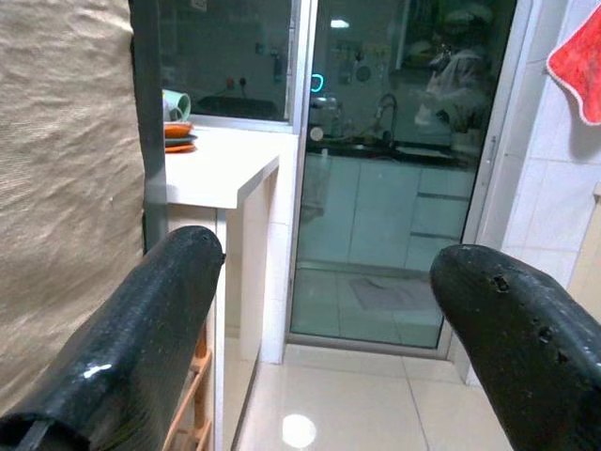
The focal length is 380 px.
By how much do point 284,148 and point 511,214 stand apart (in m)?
0.63

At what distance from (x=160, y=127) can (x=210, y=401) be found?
1.807 ft

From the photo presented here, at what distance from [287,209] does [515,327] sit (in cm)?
99.0

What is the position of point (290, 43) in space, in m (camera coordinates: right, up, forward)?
(-0.023, 0.459, 0.992)

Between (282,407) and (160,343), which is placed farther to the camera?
(282,407)

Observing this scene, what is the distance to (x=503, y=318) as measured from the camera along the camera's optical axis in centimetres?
7.3

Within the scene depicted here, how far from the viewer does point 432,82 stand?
1048 millimetres

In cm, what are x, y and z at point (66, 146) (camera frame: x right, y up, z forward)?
(-18.3, 5.7, 29.8)

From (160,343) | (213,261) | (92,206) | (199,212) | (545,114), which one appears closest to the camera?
(160,343)

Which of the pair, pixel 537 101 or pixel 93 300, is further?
pixel 537 101

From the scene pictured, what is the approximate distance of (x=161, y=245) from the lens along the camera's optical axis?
85 mm

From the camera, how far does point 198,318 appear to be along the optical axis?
3.36 inches

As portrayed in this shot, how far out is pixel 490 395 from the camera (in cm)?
8.0

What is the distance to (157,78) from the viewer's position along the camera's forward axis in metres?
0.44

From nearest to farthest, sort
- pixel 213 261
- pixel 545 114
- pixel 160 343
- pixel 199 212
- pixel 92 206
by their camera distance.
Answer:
pixel 160 343 < pixel 213 261 < pixel 92 206 < pixel 199 212 < pixel 545 114

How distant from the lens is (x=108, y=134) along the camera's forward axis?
1.150 feet

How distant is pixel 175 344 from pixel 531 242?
3.718 ft

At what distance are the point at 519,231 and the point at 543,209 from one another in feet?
0.26

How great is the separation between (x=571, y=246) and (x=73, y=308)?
112.8 centimetres

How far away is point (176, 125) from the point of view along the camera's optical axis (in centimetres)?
90.3

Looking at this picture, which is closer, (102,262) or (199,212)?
(102,262)

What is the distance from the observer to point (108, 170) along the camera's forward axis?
1.162 feet

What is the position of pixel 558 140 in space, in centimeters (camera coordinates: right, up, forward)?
(64.2, 19.5, 93.9)
